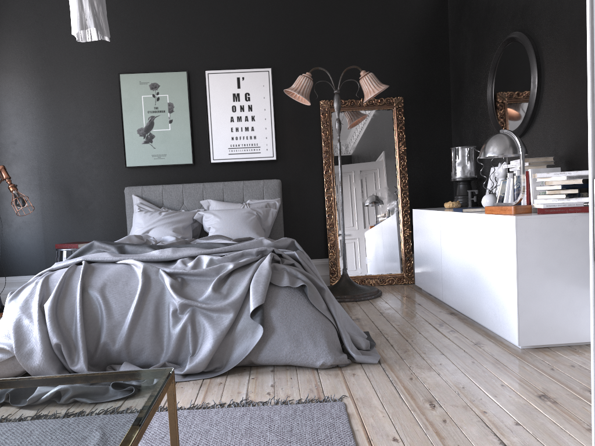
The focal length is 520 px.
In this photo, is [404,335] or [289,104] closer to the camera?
[404,335]

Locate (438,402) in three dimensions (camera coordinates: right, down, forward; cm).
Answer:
(72, 86, 261)

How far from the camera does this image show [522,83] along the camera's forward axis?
4.33m

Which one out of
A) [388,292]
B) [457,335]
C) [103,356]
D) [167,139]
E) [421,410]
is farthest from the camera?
[167,139]

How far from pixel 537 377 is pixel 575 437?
0.73m

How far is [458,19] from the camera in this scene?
18.9ft

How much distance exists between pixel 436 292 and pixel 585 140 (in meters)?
1.97

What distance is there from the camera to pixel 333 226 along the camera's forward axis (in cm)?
600

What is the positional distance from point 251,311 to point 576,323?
2091 mm

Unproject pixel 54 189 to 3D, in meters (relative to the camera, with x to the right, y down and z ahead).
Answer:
(-2.81, -0.51, 5.97)

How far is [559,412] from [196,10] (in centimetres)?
543

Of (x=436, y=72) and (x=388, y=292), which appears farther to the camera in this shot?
(x=436, y=72)

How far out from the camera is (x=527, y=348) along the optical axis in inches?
134

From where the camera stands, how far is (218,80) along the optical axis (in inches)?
234

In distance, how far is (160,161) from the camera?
19.6ft

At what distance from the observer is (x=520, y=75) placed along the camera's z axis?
4.35m

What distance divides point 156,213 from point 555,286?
3850 mm

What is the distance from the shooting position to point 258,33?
5.97 meters

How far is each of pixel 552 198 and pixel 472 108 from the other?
242 centimetres

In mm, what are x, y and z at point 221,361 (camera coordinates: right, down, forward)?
(-482, 810, 3253)

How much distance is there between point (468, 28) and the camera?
5484mm

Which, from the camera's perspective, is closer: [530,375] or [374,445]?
[374,445]

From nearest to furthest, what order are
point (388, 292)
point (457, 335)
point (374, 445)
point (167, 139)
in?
1. point (374, 445)
2. point (457, 335)
3. point (388, 292)
4. point (167, 139)
